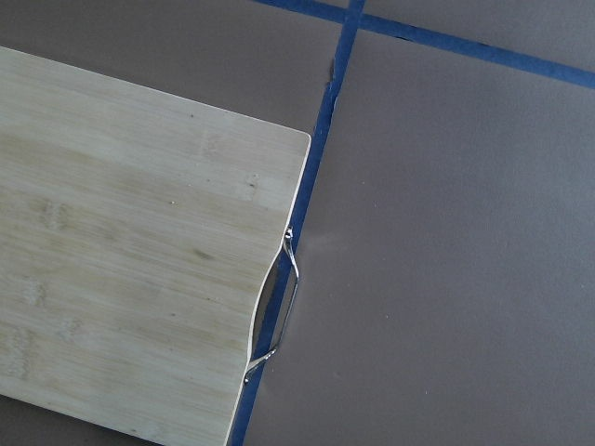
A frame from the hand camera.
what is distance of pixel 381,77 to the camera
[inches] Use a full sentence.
In this image, the depth of pixel 381,77 is roughly 11.7 inches.
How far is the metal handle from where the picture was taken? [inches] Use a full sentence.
The depth of the metal handle is 12.2 inches.
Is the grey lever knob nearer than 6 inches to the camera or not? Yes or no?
This photo doesn't show any grey lever knob.
